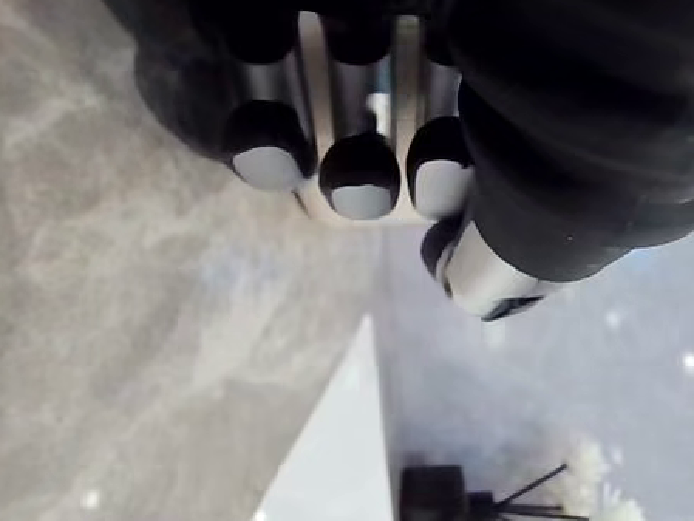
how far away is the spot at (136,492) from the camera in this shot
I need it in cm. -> The camera is 9.0 centimetres from the spot at (136,492).
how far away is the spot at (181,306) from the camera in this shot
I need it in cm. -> The camera is 9.9 centimetres from the spot at (181,306).
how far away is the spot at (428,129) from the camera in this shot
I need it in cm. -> The camera is 10.2 centimetres from the spot at (428,129).
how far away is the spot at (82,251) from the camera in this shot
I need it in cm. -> The camera is 7.5 centimetres from the spot at (82,251).
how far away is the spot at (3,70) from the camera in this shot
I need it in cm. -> The camera is 6.2 centimetres from the spot at (3,70).
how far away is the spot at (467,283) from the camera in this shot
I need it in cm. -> The camera is 10.1 centimetres from the spot at (467,283).
